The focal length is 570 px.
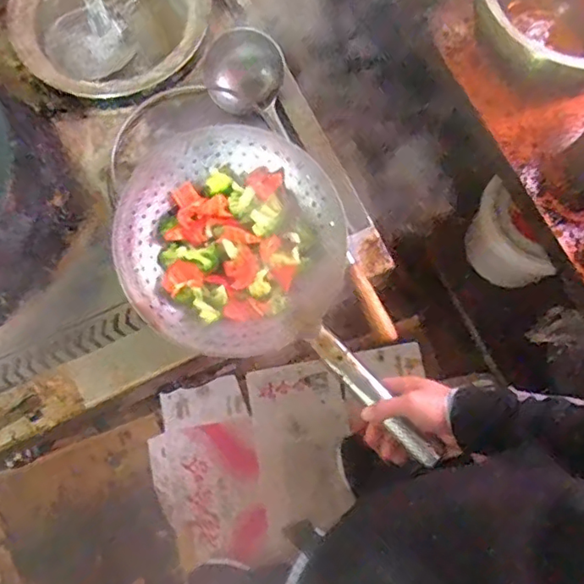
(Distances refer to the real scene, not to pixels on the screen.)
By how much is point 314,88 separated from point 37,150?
2.444 ft

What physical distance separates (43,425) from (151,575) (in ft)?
2.730

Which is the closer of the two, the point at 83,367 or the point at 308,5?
the point at 83,367

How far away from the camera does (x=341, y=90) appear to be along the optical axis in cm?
132.0

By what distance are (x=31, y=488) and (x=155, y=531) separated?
33.4cm

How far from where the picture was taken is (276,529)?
1.431m

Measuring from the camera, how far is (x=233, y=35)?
2.711ft

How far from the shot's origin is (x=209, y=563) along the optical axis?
140.3 centimetres

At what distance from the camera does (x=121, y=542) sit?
4.663 feet

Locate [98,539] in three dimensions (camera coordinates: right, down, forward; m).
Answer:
(-0.485, 0.621, 1.426)

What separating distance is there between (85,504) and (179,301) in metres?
0.958

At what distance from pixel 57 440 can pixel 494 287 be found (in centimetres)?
113.2

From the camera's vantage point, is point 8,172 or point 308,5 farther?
point 308,5

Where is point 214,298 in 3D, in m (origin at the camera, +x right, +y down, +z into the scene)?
(-0.101, 0.008, 0.740)

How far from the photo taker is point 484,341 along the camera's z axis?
4.406 ft

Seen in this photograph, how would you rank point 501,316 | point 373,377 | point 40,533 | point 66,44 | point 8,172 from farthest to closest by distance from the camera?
point 40,533, point 501,316, point 66,44, point 8,172, point 373,377

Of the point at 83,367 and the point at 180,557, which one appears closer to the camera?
the point at 83,367

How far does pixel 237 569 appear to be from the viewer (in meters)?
1.403

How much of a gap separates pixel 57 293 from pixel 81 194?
151 mm

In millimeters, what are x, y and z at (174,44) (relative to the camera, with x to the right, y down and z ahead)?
(-181, -383, 880)

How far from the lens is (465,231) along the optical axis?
4.013 feet

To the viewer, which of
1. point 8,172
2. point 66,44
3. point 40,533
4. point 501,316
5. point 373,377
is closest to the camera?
point 373,377

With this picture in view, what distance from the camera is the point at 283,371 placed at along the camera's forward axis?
1.482 m
